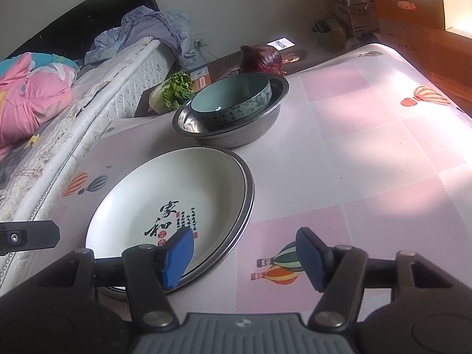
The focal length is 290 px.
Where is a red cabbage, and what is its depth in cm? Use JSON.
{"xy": [261, 59], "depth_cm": 58.7}
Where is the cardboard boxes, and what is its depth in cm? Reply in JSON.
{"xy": [444, 25], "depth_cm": 64.3}
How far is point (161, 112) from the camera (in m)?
0.653
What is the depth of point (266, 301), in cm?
21.1
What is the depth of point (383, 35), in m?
0.936
